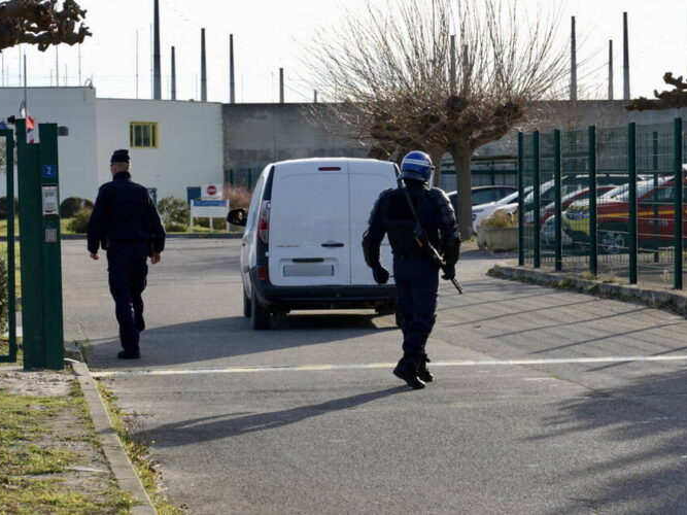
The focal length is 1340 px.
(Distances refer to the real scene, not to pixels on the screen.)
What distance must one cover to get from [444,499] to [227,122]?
53.7 meters

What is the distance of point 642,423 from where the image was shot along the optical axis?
8.21 meters

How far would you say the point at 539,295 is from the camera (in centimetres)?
1828

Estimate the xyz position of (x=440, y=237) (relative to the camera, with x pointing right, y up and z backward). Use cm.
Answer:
(73, 15, -1011)

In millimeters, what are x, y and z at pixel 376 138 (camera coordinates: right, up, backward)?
(868, 3132, -35183)

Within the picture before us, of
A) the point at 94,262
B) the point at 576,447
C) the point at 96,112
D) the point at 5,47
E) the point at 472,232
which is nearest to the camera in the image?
the point at 576,447

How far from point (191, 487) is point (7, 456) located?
971mm

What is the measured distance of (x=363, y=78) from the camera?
119ft

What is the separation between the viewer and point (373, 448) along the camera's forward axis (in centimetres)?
760

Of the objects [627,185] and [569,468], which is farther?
[627,185]

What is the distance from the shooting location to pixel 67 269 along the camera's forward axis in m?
26.5

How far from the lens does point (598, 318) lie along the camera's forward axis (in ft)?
49.1

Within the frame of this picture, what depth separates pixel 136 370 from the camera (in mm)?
11260

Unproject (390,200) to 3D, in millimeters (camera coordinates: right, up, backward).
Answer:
(361, 436, -10186)

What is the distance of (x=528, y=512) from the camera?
6038 millimetres

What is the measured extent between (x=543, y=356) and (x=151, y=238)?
3.70 meters

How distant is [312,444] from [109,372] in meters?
3.79

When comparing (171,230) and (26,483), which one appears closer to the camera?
(26,483)

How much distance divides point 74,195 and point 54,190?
150 feet

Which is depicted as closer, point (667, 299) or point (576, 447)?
point (576, 447)

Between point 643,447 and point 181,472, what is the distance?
2.56 metres

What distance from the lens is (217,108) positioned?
2334 inches

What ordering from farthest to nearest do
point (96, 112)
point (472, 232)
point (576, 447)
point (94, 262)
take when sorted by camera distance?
point (96, 112)
point (472, 232)
point (94, 262)
point (576, 447)
